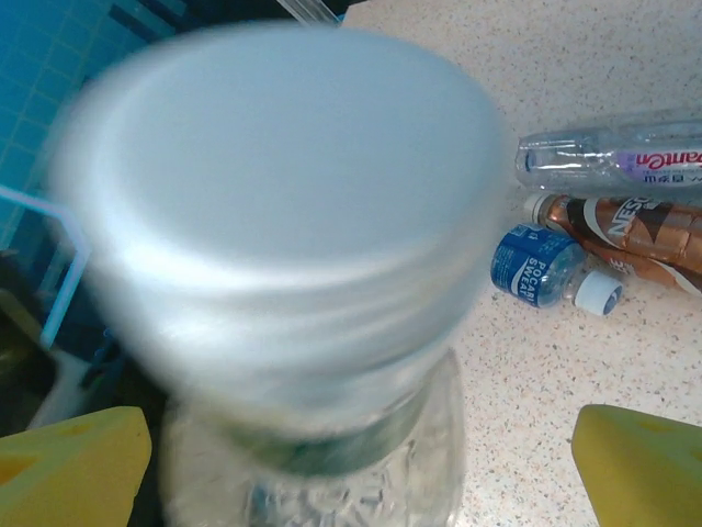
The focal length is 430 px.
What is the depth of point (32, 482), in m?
0.061
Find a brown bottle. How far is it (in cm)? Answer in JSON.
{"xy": [649, 238], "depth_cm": 28.8}
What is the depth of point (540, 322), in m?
0.377
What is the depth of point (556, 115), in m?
0.428
